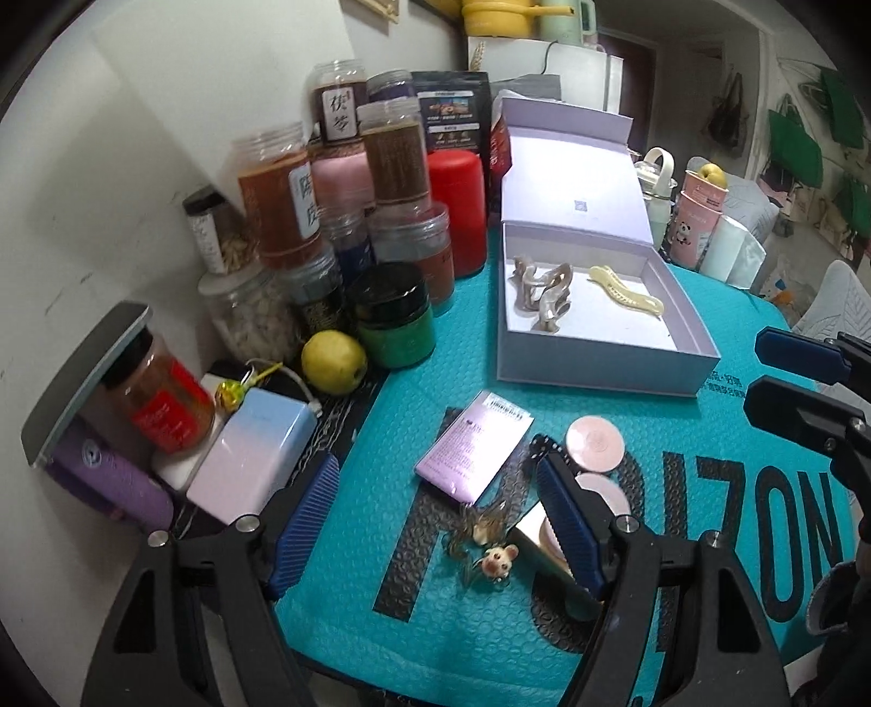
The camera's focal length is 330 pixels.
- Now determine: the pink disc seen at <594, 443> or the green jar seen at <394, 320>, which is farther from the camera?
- I'd go with the green jar.
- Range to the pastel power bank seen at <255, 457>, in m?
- Close to 0.221 m.
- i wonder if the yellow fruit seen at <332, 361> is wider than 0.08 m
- No.
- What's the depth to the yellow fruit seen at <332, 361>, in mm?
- It's 267 mm away.
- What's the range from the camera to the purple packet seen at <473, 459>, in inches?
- 9.1 in or so.
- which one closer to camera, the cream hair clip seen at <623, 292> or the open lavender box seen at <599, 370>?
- The open lavender box is the nearer one.
